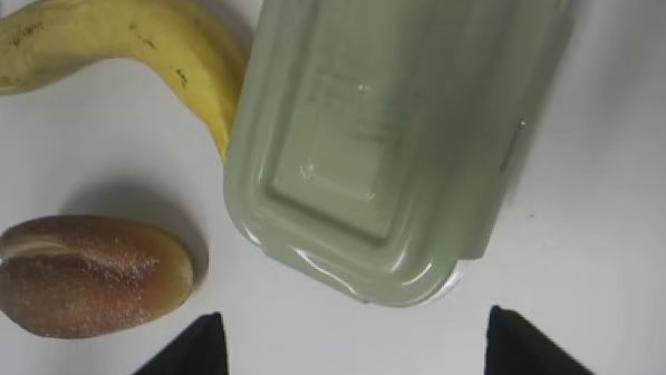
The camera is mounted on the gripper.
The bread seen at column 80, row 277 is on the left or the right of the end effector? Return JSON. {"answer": "left"}
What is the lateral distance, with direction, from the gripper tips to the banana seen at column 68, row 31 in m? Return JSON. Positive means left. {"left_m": 0.132}
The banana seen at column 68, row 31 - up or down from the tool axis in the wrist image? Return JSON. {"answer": "up"}
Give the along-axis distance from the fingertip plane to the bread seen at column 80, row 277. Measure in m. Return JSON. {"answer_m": 0.134}
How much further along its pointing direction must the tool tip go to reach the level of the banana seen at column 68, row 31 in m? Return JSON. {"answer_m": 0.182}
